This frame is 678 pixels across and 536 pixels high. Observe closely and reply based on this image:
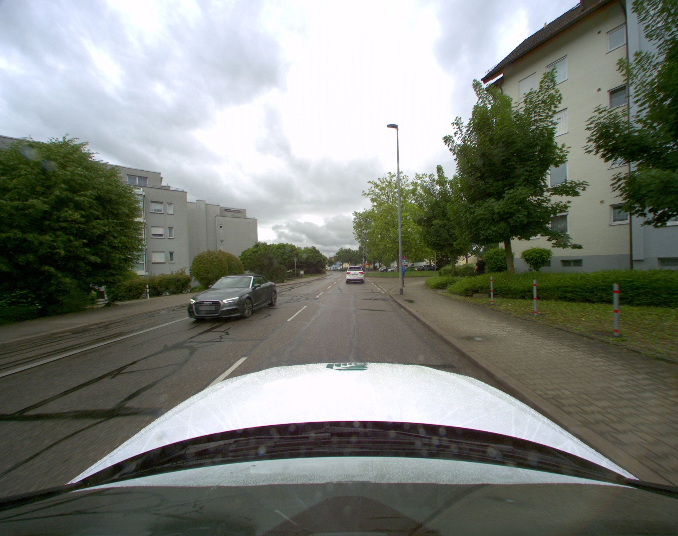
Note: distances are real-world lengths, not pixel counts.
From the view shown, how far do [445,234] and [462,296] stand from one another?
676 centimetres

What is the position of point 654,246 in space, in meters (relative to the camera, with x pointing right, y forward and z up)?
(13.51, 11.04, 0.87)

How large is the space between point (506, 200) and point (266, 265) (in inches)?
939

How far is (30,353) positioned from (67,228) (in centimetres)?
723

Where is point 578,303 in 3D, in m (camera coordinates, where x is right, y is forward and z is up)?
(7.08, 7.64, -1.09)

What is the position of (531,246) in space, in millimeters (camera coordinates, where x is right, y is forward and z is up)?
(11388, 15419, 1225)

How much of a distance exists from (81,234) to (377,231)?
33808 millimetres

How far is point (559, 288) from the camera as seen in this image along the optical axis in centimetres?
818

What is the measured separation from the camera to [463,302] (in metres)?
9.19

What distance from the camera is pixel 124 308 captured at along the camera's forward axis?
11.6 m

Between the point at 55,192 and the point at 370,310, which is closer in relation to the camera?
the point at 370,310

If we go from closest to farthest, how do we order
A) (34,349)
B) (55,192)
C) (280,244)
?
(34,349) < (55,192) < (280,244)

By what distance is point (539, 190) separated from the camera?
30.4ft

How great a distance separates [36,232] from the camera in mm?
9437

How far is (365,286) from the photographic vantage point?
1974cm

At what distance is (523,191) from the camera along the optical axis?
8.83m

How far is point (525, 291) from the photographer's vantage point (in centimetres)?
910

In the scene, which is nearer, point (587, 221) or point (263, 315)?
point (263, 315)

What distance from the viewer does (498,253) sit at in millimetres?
14313

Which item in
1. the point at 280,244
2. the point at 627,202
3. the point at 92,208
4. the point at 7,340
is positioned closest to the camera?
the point at 7,340

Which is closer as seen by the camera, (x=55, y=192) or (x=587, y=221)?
(x=55, y=192)

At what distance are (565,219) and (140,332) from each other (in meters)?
20.0

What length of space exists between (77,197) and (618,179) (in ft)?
60.4
